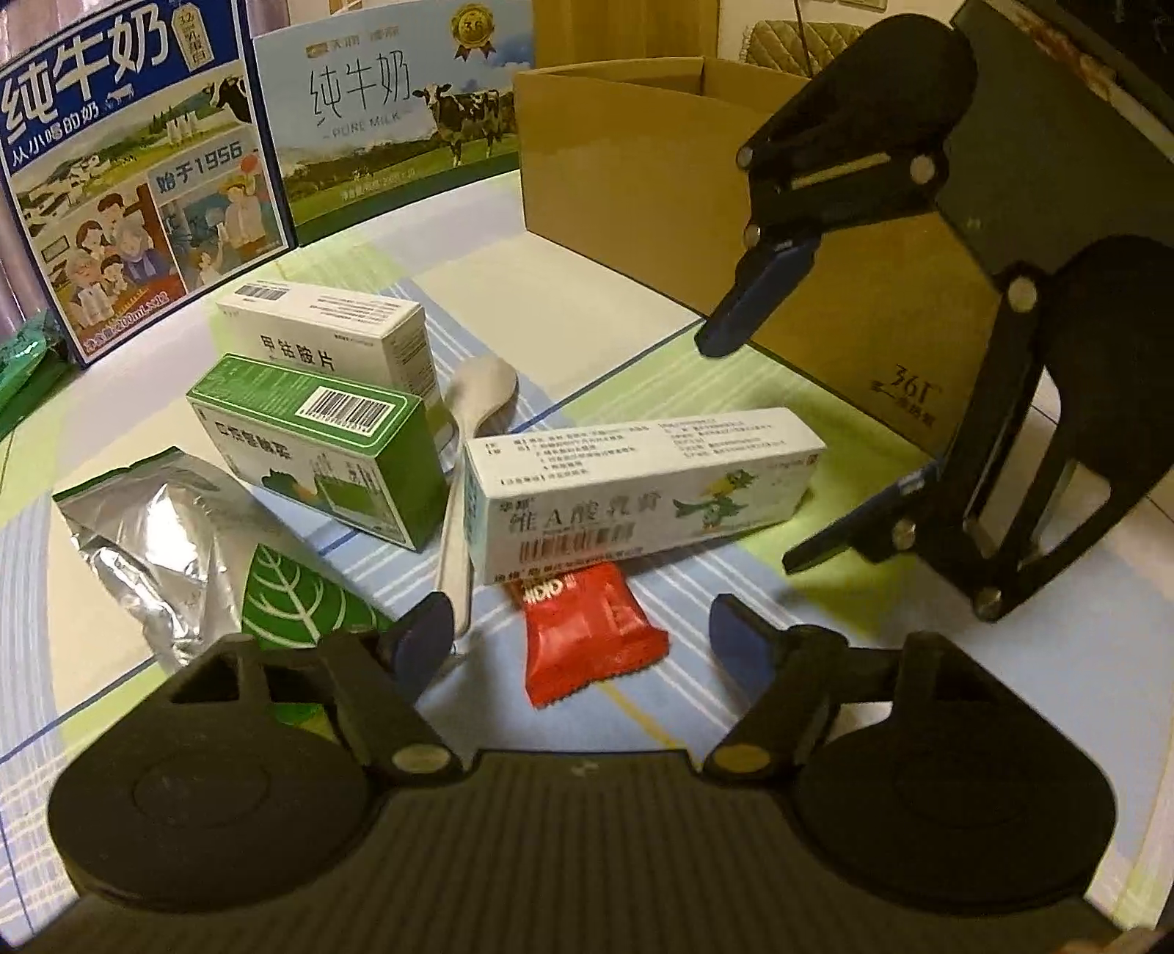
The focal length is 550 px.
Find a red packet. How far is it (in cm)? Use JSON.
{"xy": [588, 630], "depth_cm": 16.4}
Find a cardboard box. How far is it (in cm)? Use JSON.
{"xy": [344, 448], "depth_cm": 16.9}
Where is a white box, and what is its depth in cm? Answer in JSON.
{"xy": [356, 336], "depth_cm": 18.4}
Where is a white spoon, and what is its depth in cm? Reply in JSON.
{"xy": [483, 385], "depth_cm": 24.8}
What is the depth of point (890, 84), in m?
0.100
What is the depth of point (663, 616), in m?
0.185
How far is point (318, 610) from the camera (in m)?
0.156
